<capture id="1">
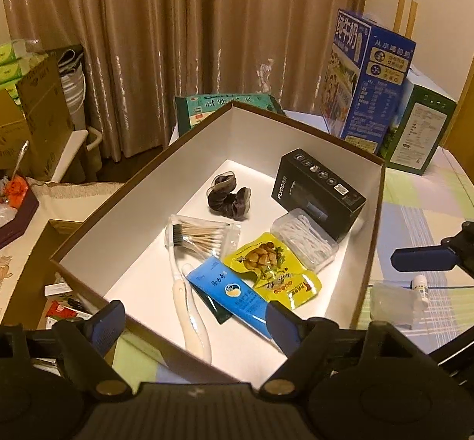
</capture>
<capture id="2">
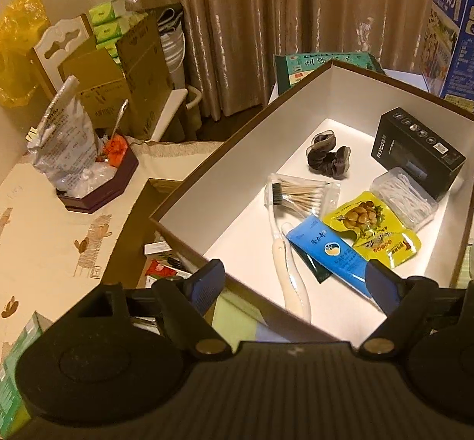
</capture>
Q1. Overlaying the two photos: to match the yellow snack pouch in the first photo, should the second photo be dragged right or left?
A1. left

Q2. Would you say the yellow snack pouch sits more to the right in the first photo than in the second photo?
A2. no

